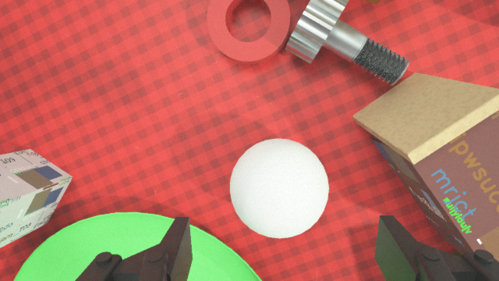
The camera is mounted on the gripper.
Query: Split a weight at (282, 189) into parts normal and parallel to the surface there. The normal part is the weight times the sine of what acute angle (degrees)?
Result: approximately 78°
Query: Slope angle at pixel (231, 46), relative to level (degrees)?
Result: approximately 0°
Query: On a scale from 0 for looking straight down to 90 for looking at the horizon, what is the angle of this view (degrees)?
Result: approximately 9°
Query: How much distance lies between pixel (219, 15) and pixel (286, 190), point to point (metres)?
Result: approximately 0.129 m
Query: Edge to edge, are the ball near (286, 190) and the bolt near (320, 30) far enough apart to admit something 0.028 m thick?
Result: yes
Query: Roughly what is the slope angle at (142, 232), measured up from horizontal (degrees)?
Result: approximately 16°
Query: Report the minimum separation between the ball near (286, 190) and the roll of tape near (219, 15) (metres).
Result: approximately 0.056 m
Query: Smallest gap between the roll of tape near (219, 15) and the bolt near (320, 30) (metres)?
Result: approximately 0.004 m
